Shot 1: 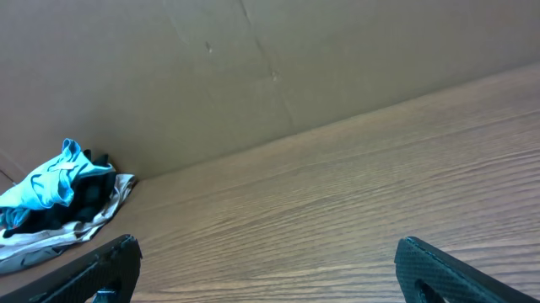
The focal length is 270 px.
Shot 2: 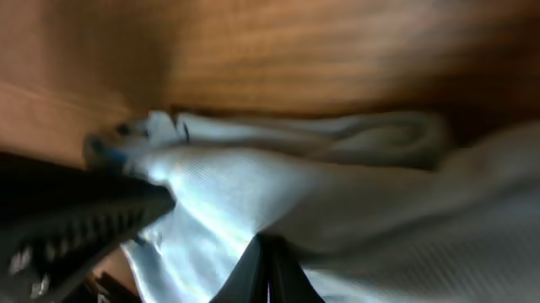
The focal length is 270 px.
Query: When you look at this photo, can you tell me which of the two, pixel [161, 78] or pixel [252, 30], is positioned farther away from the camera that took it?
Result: Pixel [161, 78] is the farther one.
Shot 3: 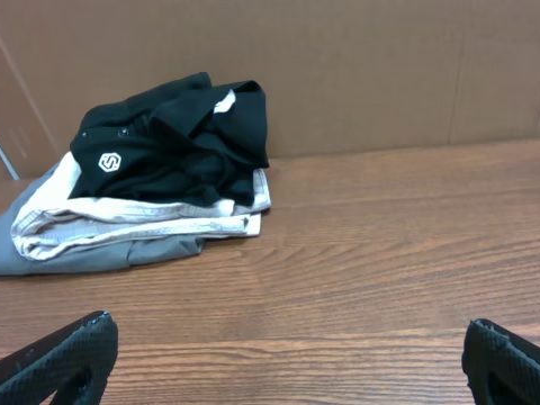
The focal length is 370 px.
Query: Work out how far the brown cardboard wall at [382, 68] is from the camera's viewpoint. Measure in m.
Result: Depth: 0.540 metres.
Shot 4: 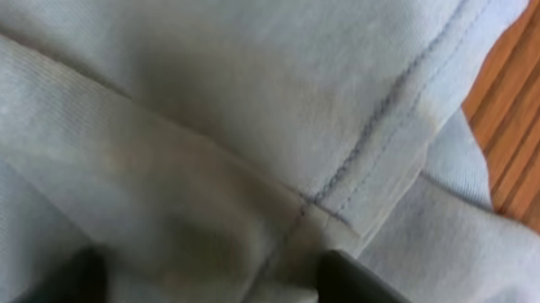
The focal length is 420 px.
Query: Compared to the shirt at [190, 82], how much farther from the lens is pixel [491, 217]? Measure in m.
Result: Depth difference is 0.030 metres.
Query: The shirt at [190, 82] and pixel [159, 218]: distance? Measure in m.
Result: Estimated: 0.032 metres.
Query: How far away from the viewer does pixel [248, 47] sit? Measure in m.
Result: 0.099 metres from the camera.
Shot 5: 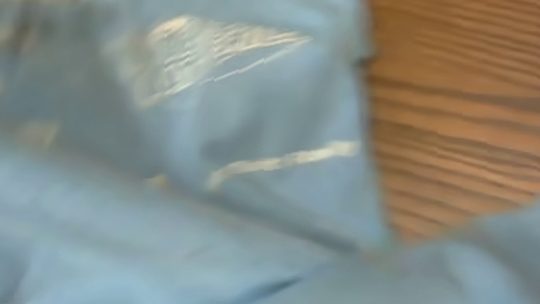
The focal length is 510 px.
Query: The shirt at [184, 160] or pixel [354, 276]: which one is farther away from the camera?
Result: The shirt at [184, 160] is the more distant one.
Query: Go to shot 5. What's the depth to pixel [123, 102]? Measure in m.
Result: Its depth is about 0.300 metres.
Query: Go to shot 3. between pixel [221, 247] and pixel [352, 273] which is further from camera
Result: The farther one is pixel [221, 247].
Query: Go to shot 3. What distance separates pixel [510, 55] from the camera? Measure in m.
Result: 0.520 metres.
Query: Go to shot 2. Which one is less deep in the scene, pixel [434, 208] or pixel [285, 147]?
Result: The nearer one is pixel [434, 208].
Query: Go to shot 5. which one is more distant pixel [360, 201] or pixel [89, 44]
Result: I'd go with pixel [89, 44].
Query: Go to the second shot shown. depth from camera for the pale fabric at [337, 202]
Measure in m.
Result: Roughly 0.098 metres.
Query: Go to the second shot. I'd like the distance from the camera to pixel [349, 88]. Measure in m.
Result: Around 0.095 metres.
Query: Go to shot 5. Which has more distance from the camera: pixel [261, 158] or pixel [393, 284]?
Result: Pixel [261, 158] lies farther out.
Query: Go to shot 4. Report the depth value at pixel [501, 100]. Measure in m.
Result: 0.122 metres from the camera.
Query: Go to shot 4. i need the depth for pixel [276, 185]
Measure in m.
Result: Roughly 0.105 metres.
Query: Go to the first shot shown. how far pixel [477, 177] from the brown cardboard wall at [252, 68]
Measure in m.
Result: ~0.439 metres
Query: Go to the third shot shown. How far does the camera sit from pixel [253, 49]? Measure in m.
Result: 0.538 metres or so.
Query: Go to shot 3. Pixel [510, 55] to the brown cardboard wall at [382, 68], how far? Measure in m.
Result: Close to 0.193 metres.
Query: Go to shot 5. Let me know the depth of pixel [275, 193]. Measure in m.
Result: It's roughly 0.266 metres from the lens.
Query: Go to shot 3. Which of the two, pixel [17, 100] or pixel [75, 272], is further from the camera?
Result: Pixel [17, 100] is deeper.
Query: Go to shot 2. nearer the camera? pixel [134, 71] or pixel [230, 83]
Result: pixel [230, 83]
